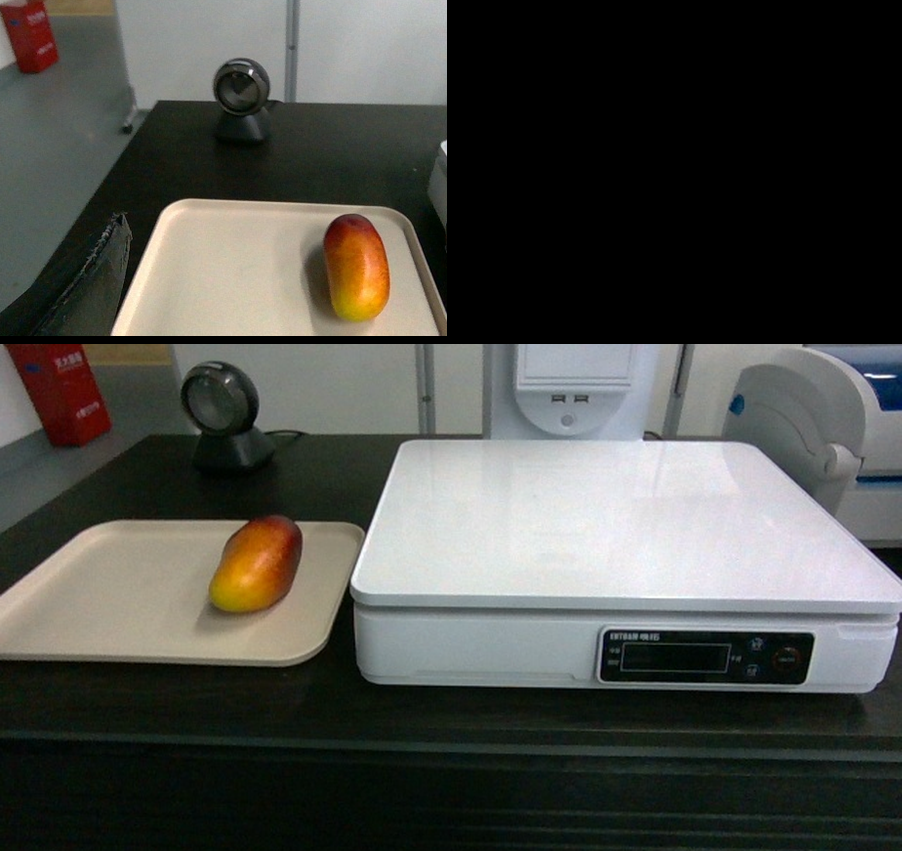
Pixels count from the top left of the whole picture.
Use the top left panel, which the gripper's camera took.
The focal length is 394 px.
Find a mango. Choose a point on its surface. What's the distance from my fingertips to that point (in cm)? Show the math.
Where the fingertips would meet: pixel (285, 224), depth ≈ 10.0 cm
Mango: pixel (356, 267), depth ≈ 35.3 cm
Ahead = object depth − fingertip depth = 35.3 − 10.0 = 25.3 cm
Right of the fingertips ≈ 8.7 cm
Down from the fingertips ≈ 9.6 cm
Straight-line distance = √(ahead² + right² + down²) = √(25.3² + 8.7² + 9.6²) = 28.4 cm
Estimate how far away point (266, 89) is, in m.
0.614
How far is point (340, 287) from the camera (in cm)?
34.9
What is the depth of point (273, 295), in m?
0.390
